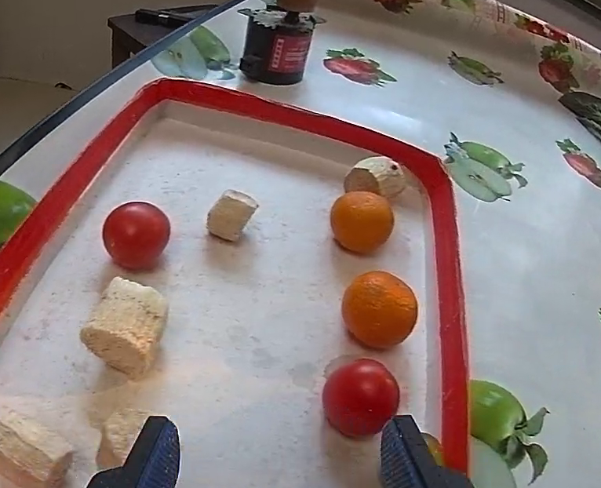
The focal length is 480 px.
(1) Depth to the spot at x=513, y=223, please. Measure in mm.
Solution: 335
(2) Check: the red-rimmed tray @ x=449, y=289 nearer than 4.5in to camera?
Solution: No.
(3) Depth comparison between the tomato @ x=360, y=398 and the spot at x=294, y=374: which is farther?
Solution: spot at x=294, y=374
